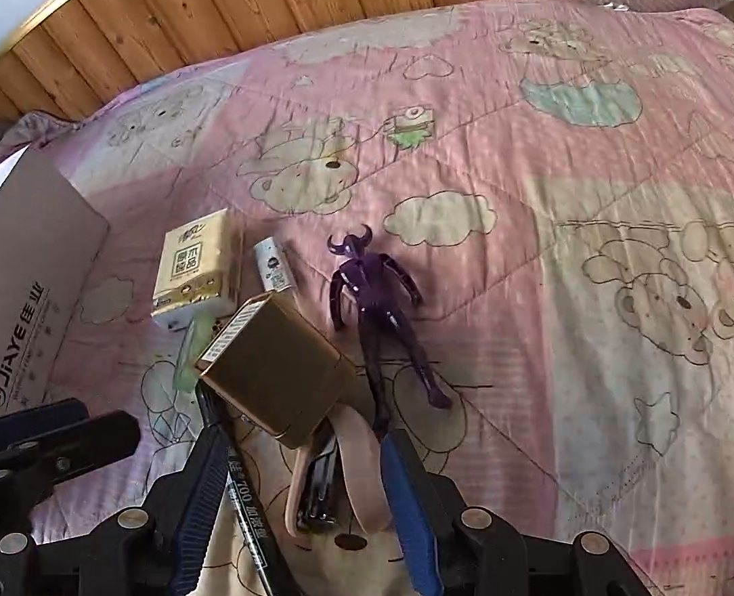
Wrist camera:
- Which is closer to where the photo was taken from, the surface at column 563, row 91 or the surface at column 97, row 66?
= surface at column 563, row 91
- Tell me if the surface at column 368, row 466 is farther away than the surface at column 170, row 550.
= yes
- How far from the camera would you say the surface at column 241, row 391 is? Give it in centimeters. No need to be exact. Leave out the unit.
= 16
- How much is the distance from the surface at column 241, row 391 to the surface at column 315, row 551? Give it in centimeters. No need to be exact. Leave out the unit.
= 8
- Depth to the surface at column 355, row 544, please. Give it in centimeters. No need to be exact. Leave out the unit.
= 16
